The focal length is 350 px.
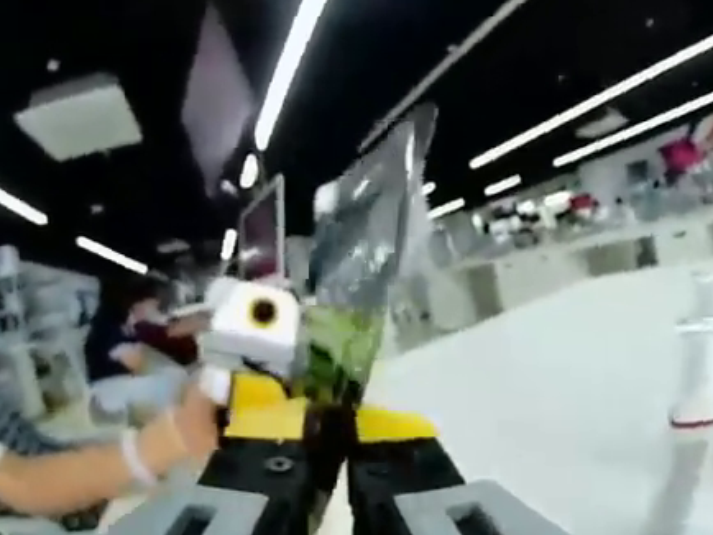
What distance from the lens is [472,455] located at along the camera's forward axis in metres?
0.255

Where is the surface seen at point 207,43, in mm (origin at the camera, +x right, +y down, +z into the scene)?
(-366, -562, 686)

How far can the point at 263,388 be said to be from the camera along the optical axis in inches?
6.62

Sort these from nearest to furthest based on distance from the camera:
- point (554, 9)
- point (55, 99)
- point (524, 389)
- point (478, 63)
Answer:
1. point (524, 389)
2. point (55, 99)
3. point (554, 9)
4. point (478, 63)

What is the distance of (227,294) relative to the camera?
264 millimetres

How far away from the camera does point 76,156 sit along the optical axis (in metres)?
2.426

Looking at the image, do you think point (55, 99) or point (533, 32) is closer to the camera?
point (55, 99)

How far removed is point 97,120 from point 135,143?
79.3cm

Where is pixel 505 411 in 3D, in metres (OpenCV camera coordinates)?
(0.156, 0.150, 0.318)

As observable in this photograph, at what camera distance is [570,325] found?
52.6 centimetres

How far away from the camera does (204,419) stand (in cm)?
24.2

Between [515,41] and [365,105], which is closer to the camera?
[515,41]

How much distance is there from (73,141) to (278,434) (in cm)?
342.2

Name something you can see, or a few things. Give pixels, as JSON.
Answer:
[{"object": "slim white bottle", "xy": [697, 371]}]

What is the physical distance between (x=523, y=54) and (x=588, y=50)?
32.59 inches

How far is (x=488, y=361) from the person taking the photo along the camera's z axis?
0.487 m

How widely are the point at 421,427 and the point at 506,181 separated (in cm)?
593.7

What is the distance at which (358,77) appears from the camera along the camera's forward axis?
3246 millimetres
